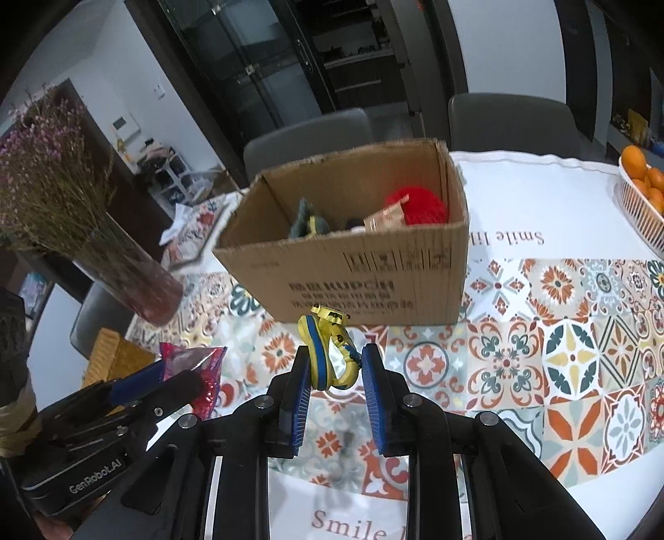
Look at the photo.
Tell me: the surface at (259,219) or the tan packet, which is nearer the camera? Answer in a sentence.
For the surface at (259,219) versus the tan packet, closer to the camera is the tan packet.

